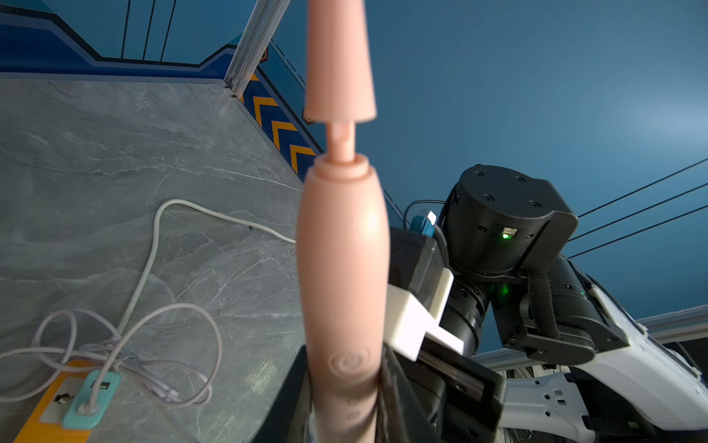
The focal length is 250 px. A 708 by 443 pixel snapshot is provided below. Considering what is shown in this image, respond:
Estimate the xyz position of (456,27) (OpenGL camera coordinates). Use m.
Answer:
(0.206, 0.331, -0.462)

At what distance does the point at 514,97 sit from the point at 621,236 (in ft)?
1.070

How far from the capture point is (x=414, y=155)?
1.920ft

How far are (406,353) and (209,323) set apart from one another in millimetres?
368

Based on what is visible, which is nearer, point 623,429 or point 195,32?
point 623,429

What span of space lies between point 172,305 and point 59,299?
4.27 inches

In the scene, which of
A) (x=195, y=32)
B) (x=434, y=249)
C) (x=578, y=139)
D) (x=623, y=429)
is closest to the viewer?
(x=434, y=249)

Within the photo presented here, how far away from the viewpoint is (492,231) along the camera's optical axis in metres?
0.160

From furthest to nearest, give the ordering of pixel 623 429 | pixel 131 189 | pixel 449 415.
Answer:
1. pixel 131 189
2. pixel 623 429
3. pixel 449 415

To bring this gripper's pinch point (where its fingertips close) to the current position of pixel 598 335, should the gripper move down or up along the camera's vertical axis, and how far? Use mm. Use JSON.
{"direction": "down", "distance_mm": 31}

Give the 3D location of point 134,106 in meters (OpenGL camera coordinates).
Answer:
(-0.385, 0.190, -0.452)

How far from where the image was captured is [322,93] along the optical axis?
0.161 ft

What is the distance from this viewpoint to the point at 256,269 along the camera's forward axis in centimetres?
46.3

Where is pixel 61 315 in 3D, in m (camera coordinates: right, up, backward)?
(-0.320, -0.103, -0.278)

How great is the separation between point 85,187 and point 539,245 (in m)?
0.531

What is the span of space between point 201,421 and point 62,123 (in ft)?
1.454

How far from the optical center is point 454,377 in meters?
0.146

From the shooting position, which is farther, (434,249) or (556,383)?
(556,383)

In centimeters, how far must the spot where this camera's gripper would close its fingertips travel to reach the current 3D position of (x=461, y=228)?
12.4

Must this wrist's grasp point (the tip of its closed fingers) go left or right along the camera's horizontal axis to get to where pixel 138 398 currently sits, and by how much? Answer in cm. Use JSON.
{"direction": "left", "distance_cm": 24.2}

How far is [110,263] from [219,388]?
21.4cm

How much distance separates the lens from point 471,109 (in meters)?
0.503

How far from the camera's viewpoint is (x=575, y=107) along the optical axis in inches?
17.08

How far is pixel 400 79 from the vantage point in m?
0.536

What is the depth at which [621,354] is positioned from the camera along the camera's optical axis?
0.199m

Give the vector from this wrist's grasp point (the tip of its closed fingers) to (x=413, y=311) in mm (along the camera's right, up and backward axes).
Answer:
(28, 14, -8)

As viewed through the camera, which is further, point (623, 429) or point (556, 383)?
point (556, 383)
